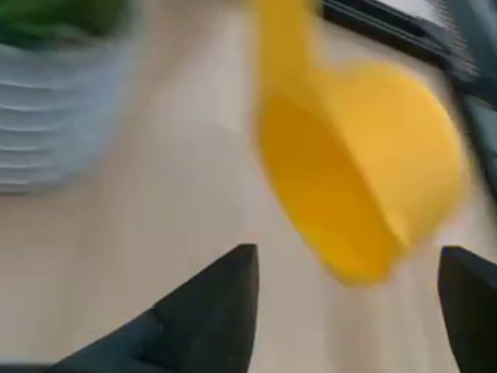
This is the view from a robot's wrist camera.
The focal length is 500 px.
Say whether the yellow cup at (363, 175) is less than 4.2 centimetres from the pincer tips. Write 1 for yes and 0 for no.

0

